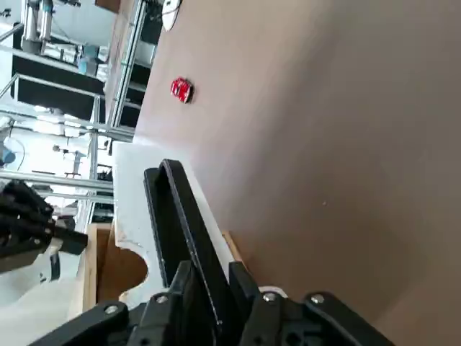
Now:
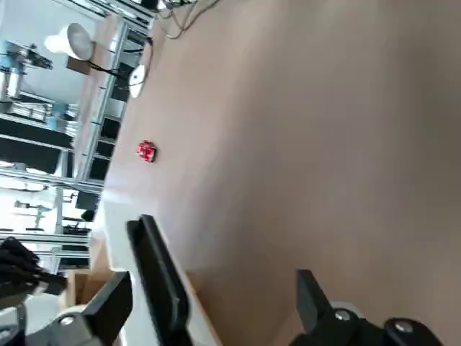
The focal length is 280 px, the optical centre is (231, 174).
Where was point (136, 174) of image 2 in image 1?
[169, 118]
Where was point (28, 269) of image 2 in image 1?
[37, 222]
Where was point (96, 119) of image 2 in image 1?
[126, 60]
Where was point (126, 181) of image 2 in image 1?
[158, 126]
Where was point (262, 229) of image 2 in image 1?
[350, 189]
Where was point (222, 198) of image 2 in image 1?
[283, 145]
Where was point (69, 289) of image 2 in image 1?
[90, 247]
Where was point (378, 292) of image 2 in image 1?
out of view
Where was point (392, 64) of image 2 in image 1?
out of view
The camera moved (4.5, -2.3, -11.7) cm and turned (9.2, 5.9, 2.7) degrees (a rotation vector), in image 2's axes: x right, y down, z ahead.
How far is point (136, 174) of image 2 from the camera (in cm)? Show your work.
Match in image 1: (169, 118)
Lens distortion: small
With the camera's turn undone = (169, 118) rotated by (-9.2, -5.9, -2.7) degrees = (138, 166)
Parallax in y = 166 - 174 = -8 px, too small to triangulate
Depth: about 96.1 cm
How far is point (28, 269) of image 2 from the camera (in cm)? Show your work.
Match in image 1: (37, 222)
Lens distortion: small
With the camera's turn undone = (37, 222) rotated by (-9.2, -5.9, -2.7) degrees = (-16, 288)
Parallax in x = -16 - 28 = -44 px
Pixels from centre = -16 - 231 = -247 px
Depth = (focal length * move right - pixels from centre * move ahead) / parallax = (280 * 4.5 - (-247) * (-11.7)) / (-44) = (1260 - 2889.9) / (-44) = -1629.9 / (-44) = 37.0 cm
